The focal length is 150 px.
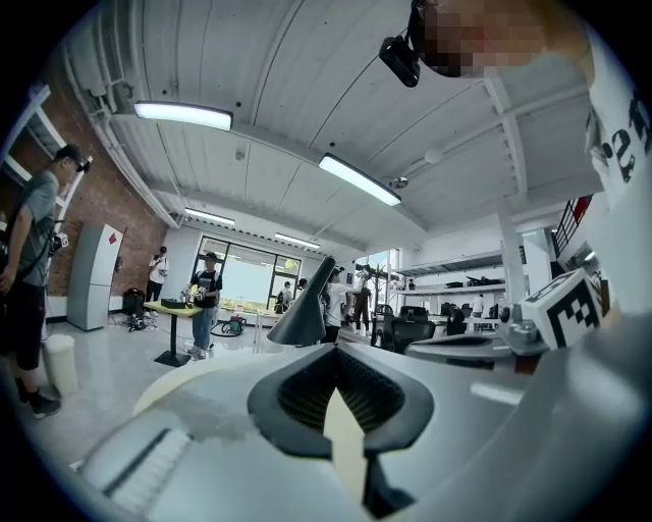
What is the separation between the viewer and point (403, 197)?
7.154 ft

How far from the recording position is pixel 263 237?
4.56 m

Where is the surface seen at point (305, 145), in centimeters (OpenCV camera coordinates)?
(-28.2, -138.5, 153.3)

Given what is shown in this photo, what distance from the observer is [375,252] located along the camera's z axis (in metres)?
3.97

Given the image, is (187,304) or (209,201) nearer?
(187,304)

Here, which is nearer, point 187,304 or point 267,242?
point 187,304

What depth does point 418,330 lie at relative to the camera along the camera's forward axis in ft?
4.58

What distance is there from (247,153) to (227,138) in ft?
1.06

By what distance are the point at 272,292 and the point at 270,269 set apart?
725 mm

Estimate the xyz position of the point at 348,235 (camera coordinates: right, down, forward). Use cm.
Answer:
(49.0, -70.6, 376.8)

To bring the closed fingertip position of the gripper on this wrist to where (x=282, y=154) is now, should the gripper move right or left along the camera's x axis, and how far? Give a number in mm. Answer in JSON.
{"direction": "left", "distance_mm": 514}

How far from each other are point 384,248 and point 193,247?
210.76 inches

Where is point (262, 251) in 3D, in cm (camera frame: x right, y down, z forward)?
(-216.3, -38.9, 473.6)

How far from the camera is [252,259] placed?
456.4 centimetres

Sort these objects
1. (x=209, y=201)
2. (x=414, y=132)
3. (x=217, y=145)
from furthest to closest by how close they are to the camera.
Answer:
(x=209, y=201) → (x=217, y=145) → (x=414, y=132)

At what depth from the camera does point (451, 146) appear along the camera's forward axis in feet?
3.82

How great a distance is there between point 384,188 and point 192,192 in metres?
3.54

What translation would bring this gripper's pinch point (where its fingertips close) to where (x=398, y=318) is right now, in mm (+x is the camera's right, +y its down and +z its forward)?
(772, 567, 1477)

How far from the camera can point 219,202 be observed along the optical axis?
2.61 m

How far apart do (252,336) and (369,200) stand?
380.7 centimetres

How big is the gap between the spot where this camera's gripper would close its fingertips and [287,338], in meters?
0.26

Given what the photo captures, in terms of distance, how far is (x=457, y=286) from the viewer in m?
1.81

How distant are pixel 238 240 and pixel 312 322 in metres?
4.94

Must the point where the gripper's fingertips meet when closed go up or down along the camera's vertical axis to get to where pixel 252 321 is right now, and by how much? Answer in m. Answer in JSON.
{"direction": "down", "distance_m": 1.703}

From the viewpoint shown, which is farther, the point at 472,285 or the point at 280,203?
the point at 280,203

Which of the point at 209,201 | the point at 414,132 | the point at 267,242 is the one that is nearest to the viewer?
the point at 414,132

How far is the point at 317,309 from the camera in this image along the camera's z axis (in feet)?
1.26
